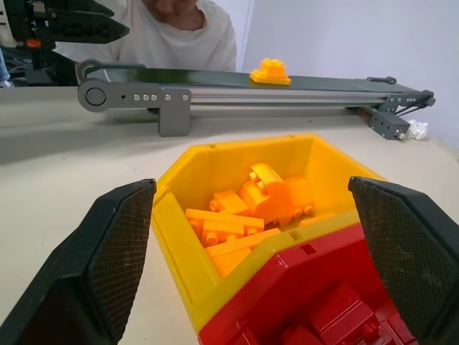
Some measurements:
Prompt: Is the block at (226, 201) narrow enough for a parallel gripper with a 2 cm stroke? Return a boolean.
Response: False

Prompt: what's the camera-frame offset from the block at (226, 201) to the yellow bin at (208, 169) (left/right, up/down, forward/back)? [centimetres] No need to be exact. Count left and up and forward as positive.
Response: [2, 3, -1]

